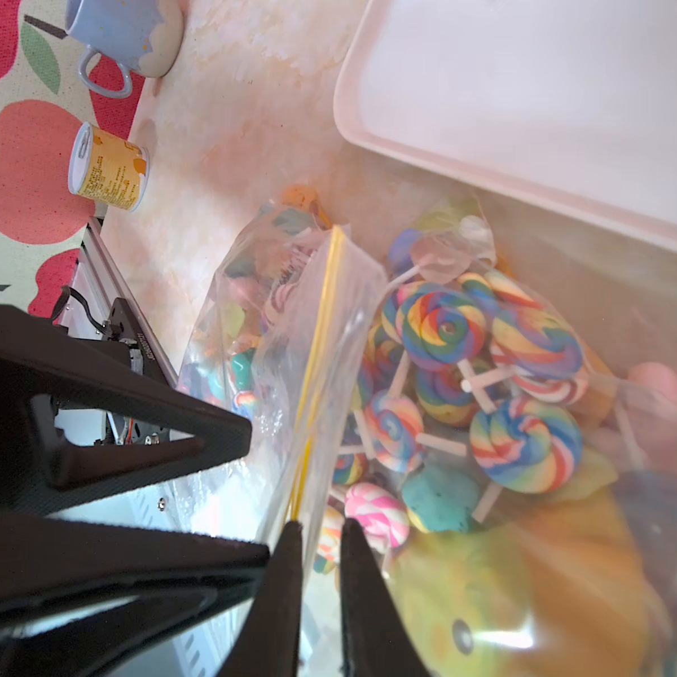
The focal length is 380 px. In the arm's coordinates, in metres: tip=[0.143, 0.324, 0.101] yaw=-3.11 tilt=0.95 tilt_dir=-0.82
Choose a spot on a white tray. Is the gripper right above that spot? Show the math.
White tray: pixel (661, 118)
Spot straight below the gripper: (317, 544)
Error right in the picture ≈ 0.078 m
Error up in the picture ≈ 0.122 m
Picture right, in the arm's axes = (cos(yaw), sin(yaw)) = (cos(-3.11), sin(-3.11)) = (-1.000, -0.032)
Picture up, in the arm's axes = (-sin(yaw), cos(yaw)) = (0.032, -1.000)
Move = error right * picture right + error up * picture up = 0.078 * (-1.000, -0.032) + 0.122 * (0.032, -1.000) = (-0.074, -0.124) m
New position = tip + move = (0.143, 0.324) + (-0.074, -0.124) = (0.069, 0.200) m
Length of the move = sqrt((-0.074)^2 + (-0.124)^2) = 0.144 m
Lined up (within 0.02 m)? 0.144 >= 0.02, so no
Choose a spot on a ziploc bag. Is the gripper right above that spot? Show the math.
Ziploc bag: pixel (590, 539)
Spot straight below the gripper: (317, 544)
Error right in the picture ≈ 0.049 m
Error up in the picture ≈ -0.001 m
Picture right, in the arm's axes = (cos(yaw), sin(yaw)) = (cos(-3.11), sin(-3.11)) = (-1.000, -0.032)
Picture up, in the arm's axes = (-sin(yaw), cos(yaw)) = (0.032, -1.000)
Move = error right * picture right + error up * picture up = 0.049 * (-1.000, -0.032) + (-0.001) * (0.032, -1.000) = (-0.049, -0.001) m
New position = tip + move = (0.143, 0.324) + (-0.049, -0.001) = (0.094, 0.323) m
Length of the move = sqrt((-0.049)^2 + (-0.001)^2) = 0.049 m
Lined up (within 0.02 m)? 0.049 >= 0.02, so no
